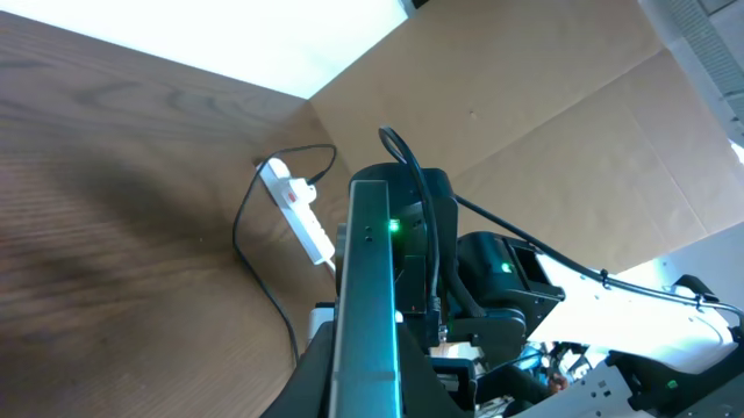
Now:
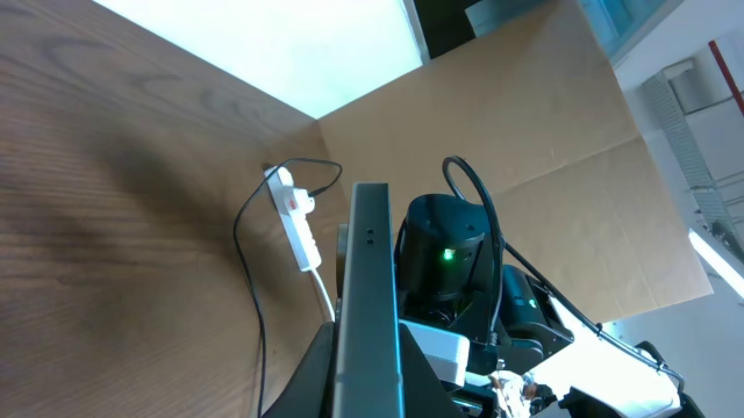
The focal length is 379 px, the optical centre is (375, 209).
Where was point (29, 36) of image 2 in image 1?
out of view
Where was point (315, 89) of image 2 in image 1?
[298, 68]
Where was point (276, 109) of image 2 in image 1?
[260, 97]
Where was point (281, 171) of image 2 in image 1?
[274, 163]
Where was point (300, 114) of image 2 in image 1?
[288, 97]
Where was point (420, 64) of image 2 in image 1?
[405, 17]
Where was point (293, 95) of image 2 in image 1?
[276, 79]
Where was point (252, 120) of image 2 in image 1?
[235, 114]
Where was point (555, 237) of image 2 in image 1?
[582, 178]
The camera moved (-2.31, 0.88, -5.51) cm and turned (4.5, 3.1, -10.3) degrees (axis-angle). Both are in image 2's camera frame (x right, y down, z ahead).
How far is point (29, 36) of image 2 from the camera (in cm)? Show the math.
Same point in image 1: out of view, so can't triangulate
Depth by eye ≈ 37.0 cm
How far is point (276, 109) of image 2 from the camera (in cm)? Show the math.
Same point in image 1: (260, 97)
Lens distortion: small
Corrected for the turn = (260, 97) rotated by (-4.5, -3.1, 10.3) degrees = (259, 107)
Parallax in x = 259 − 276 = -17 px
Pixels from centre = 259 − 375 = -116 px
Depth = (focal length × move right − pixels from centre × move ahead) ÷ parallax = (379 × (-2.31) − (-116) × (-5.51)) ÷ (-17) = (-875.49 − 639.16) ÷ (-17) = -1514.65 ÷ (-17) = 89.1 cm
